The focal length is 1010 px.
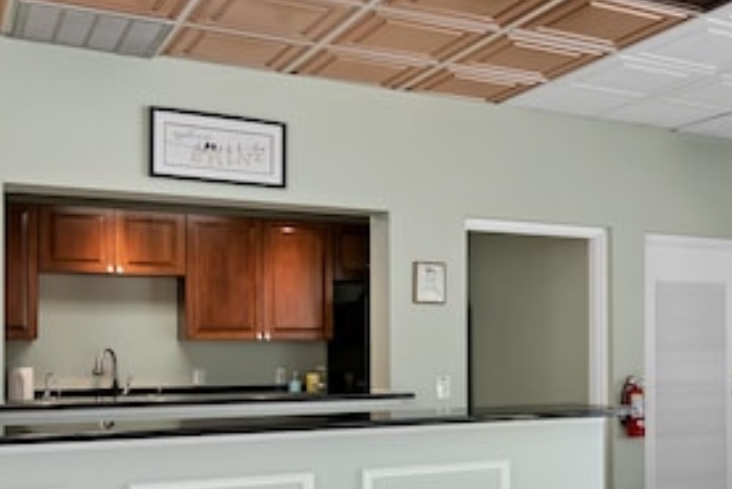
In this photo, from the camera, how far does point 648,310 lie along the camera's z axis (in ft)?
20.7

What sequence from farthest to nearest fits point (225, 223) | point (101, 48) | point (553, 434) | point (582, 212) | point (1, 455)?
point (225, 223), point (582, 212), point (101, 48), point (553, 434), point (1, 455)

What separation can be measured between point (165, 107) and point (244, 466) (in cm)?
226

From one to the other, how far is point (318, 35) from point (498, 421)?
6.53 feet

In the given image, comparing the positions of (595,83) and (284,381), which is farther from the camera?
(284,381)

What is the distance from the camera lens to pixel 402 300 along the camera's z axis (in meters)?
5.69

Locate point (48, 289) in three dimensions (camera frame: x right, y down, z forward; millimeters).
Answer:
(-2163, 335, 7493)

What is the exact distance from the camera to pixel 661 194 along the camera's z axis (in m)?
6.35

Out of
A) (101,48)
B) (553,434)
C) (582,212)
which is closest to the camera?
(553,434)

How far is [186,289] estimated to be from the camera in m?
7.46

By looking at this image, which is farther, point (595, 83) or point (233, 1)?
point (595, 83)

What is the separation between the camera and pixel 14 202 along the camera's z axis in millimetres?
6903

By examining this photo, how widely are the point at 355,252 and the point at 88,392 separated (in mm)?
2103

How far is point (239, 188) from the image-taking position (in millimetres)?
5389

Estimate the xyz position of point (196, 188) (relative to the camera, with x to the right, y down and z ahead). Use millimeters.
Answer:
(-820, -266, 5303)

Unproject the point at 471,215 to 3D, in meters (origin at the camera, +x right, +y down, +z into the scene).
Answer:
(0.62, -0.17, 5.89)

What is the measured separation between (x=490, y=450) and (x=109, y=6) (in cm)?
244

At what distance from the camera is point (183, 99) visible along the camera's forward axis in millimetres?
5325

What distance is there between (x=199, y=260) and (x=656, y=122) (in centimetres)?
333

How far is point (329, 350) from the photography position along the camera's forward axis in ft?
25.7

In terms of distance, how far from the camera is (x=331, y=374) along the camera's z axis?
7586mm

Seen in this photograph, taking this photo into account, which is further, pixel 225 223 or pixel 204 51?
pixel 225 223

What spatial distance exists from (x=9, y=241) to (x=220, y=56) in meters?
2.51
